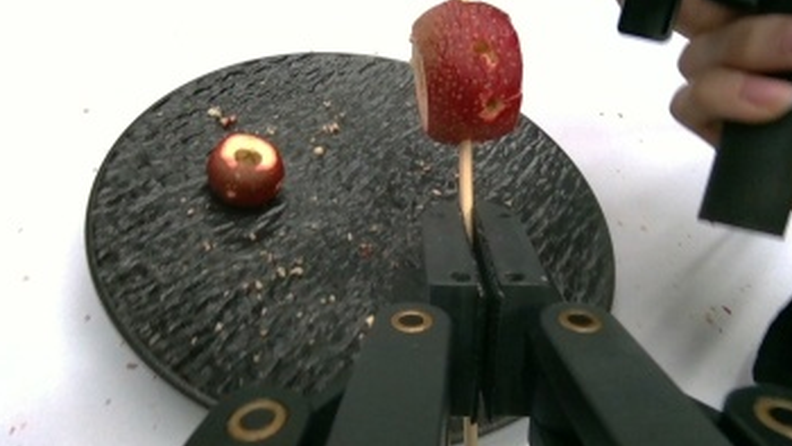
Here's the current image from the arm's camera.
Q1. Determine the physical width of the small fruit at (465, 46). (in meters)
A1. roughly 0.021 m

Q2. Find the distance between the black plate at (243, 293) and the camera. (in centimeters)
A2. roughly 17.2 cm

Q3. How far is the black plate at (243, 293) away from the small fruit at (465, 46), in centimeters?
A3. roughly 12.2 cm

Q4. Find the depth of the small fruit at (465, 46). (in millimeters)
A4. roughly 91 mm

